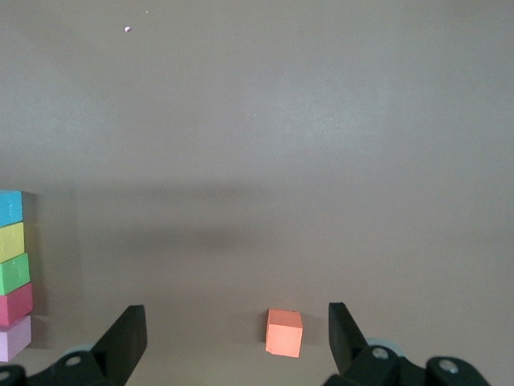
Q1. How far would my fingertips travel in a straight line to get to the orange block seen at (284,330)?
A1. ~0.446 meters

